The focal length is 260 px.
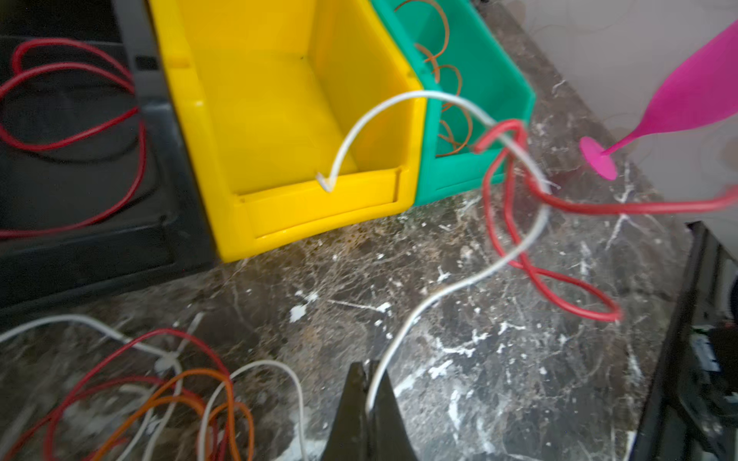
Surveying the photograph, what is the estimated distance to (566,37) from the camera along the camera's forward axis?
51.6 cm

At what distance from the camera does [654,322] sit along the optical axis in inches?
11.24

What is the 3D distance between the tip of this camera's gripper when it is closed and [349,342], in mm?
63

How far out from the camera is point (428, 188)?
0.177 m

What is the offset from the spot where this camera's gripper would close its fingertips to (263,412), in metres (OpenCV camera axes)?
(-0.051, 0.035, 0.033)

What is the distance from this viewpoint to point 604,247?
1.005ft

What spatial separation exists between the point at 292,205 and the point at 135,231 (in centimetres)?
6.1

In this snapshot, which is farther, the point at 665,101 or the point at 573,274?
the point at 665,101

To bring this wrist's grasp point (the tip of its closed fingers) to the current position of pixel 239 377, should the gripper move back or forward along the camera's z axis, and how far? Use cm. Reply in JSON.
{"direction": "forward", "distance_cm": 3.5}

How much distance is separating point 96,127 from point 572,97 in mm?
633

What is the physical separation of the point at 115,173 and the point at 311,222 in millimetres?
112

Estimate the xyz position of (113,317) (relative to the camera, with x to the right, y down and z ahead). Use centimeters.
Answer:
(-11.9, 3.9, 12.1)

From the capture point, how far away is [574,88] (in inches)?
20.89

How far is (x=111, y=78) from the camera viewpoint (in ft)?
0.519

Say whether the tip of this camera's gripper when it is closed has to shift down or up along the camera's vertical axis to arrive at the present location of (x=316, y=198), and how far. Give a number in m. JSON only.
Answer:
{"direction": "up", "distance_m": 0.066}

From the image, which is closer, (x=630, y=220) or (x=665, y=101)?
(x=665, y=101)

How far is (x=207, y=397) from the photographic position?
123 mm

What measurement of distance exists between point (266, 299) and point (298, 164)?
91mm

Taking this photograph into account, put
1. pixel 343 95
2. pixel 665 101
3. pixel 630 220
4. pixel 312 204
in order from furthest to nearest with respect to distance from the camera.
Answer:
pixel 630 220 → pixel 665 101 → pixel 343 95 → pixel 312 204

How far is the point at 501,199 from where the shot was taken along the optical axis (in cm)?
26.8

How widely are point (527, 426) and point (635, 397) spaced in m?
0.137

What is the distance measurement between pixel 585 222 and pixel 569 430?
224 millimetres

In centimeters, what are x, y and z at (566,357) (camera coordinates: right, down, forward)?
(16.9, 10.0, 21.7)

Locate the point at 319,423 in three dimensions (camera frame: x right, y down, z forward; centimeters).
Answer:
(-2.4, 9.5, 13.5)

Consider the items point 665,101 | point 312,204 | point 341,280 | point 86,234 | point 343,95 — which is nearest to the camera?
point 86,234

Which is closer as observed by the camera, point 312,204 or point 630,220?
point 312,204

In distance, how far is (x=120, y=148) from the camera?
0.148 meters
